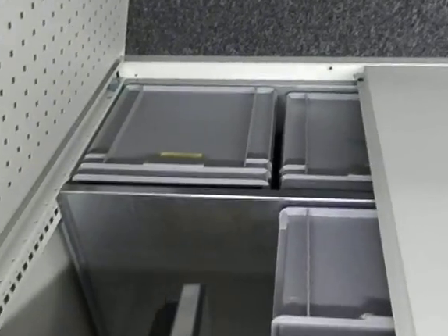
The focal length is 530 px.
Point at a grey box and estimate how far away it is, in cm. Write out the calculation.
Location: (186, 134)
Endpoints: (98, 132), (272, 137)
Size in pixels = √((272 − 98)² + (137 − 132)²) = 174 px
True size ≈ 39.0 cm
Distance = focal length × true size / size in pixels = 530 × 39.0 / 174 = 118.8 cm
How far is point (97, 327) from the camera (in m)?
1.285
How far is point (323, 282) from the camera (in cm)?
84.9
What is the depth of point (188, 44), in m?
1.368
